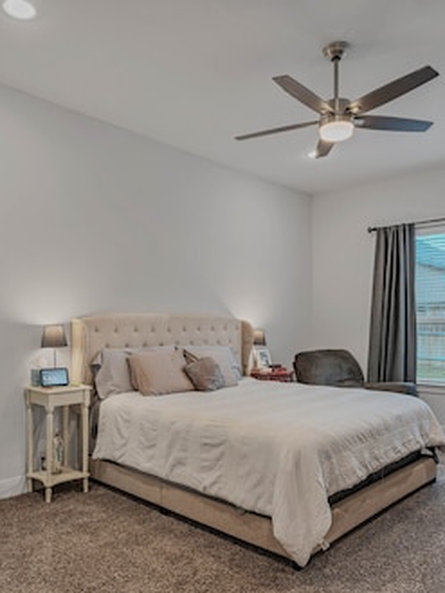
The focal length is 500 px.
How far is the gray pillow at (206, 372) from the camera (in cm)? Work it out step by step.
Edge pixels: (184, 373), (221, 373)
Actual size ~ 30.0 cm
Size in pixels = 221 - 184 = 37 px
Distance = focal length * actual size / size in pixels = 500 * 30.0 / 37 = 405.4 cm
